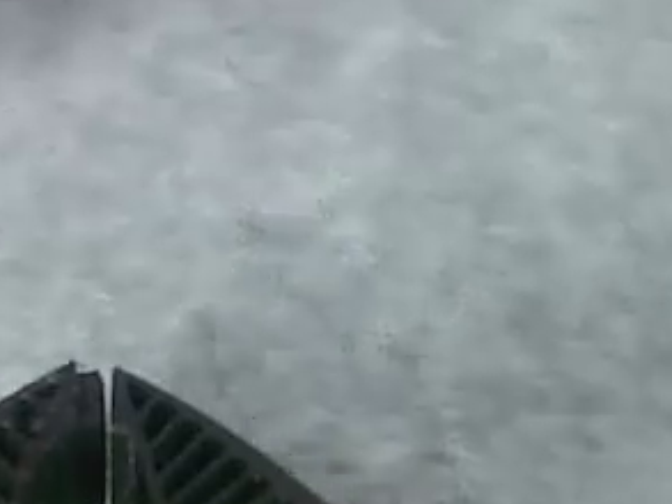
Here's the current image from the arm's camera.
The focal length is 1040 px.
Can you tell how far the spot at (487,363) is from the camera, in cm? About 13.9 centimeters
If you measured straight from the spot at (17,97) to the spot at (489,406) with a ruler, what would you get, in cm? About 7.6 centimeters
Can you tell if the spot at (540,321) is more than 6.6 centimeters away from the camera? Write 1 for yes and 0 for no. 1
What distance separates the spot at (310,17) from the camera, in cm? About 14.2 centimeters
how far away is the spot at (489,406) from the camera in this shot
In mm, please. About 139 millimeters
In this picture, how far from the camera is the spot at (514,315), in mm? About 140 millimeters
